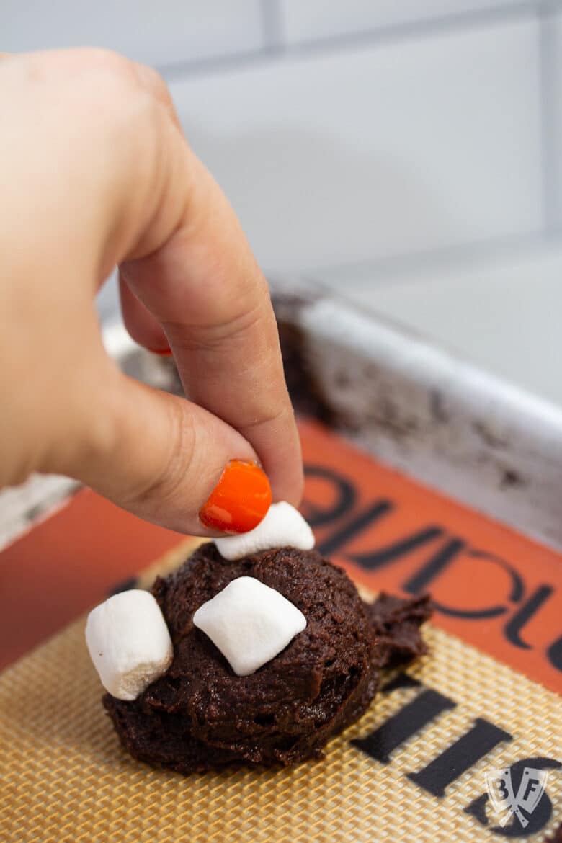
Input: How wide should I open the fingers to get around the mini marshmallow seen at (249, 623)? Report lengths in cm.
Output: Roughly 1.3 cm.
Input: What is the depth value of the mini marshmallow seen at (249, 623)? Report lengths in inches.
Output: I'd say 7.8 in.
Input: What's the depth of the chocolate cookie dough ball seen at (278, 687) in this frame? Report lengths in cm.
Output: Looks like 20.1 cm.
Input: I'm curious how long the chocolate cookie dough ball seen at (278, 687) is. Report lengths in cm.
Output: Roughly 4.6 cm.
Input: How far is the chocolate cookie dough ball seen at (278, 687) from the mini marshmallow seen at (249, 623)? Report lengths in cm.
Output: The distance is about 1.0 cm.
